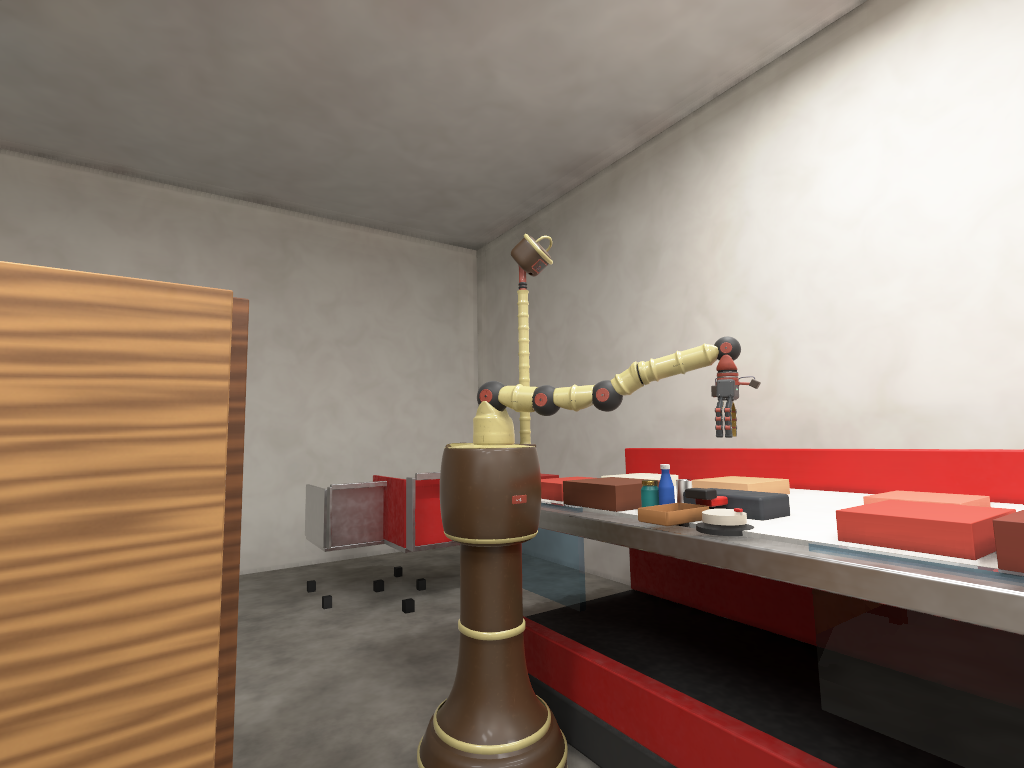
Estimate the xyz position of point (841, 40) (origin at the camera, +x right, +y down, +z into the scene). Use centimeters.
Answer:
(196.5, -204.9, 304.6)

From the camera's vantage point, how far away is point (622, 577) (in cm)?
431.8

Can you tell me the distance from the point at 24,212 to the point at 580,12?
185.03 inches

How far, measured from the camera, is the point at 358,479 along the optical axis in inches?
218.69

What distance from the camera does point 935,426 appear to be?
8.504 ft

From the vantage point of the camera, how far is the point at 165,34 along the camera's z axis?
10.112 feet

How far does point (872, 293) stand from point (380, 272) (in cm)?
476.0

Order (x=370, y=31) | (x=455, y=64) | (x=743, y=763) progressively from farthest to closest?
1. (x=455, y=64)
2. (x=370, y=31)
3. (x=743, y=763)

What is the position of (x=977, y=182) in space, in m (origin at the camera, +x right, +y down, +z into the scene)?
(2.275, -0.985, 2.496)

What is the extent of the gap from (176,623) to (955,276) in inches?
135.52

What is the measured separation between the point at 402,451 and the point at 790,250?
14.167 ft

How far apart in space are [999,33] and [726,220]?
1.53m

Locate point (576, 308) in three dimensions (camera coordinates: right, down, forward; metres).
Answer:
(0.627, -0.734, 4.966)

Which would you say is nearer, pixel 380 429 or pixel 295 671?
pixel 295 671

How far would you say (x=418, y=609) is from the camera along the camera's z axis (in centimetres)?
375.2

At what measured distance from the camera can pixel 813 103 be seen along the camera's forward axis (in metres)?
3.17

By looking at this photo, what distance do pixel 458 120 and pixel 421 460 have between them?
3623 mm

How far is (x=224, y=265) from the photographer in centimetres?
504.2

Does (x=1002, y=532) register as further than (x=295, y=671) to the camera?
No

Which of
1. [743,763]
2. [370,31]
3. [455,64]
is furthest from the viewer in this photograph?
[455,64]

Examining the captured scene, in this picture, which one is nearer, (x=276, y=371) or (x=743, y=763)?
(x=743, y=763)

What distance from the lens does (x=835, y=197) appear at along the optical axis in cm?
303.6

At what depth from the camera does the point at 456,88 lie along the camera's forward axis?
360.7 centimetres
